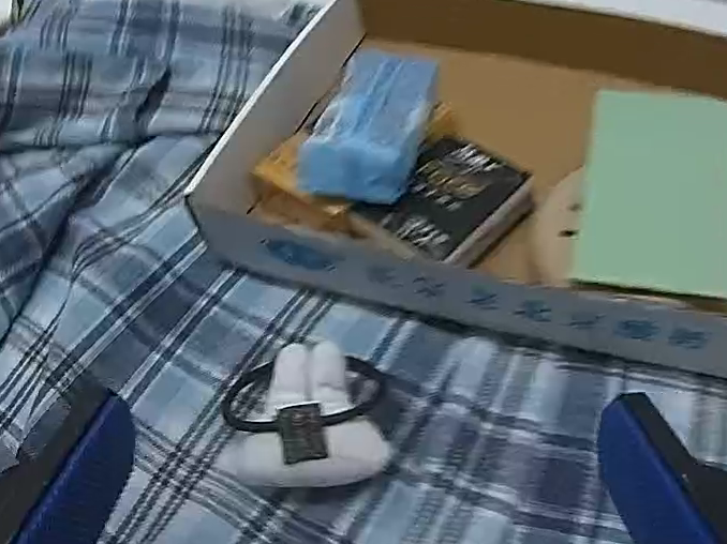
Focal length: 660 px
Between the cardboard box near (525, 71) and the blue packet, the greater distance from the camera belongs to the cardboard box.
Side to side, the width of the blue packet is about 4.2 centimeters.
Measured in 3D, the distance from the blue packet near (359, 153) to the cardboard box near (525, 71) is 14.5 centimeters.
